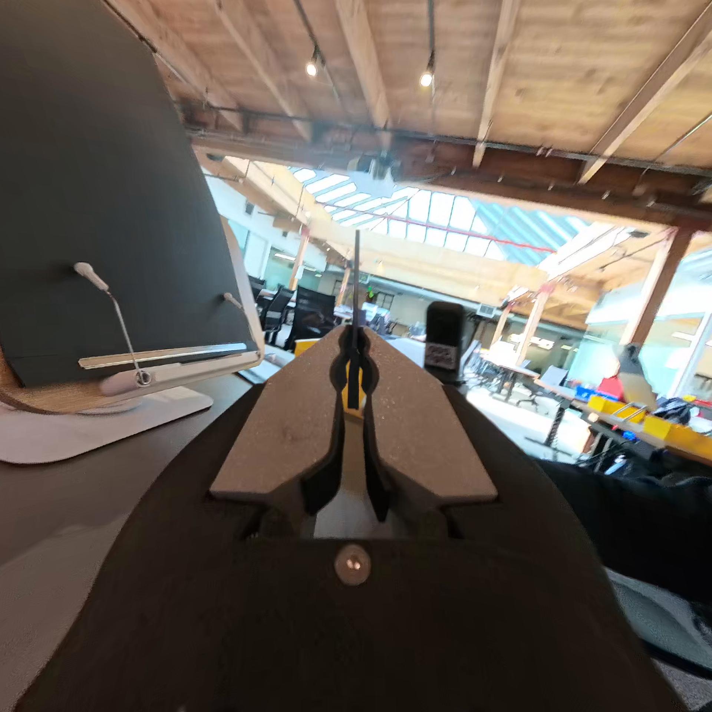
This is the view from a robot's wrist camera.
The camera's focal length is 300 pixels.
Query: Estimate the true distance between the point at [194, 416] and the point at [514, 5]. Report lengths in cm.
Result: 327.2 centimetres.
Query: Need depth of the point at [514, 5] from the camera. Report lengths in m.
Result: 2.059 metres.
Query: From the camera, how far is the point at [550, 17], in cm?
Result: 227.0 centimetres.
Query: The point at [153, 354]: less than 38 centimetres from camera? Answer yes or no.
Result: Yes.
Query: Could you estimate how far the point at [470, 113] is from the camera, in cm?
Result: 343.8 centimetres.
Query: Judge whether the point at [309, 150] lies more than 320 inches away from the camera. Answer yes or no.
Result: No.
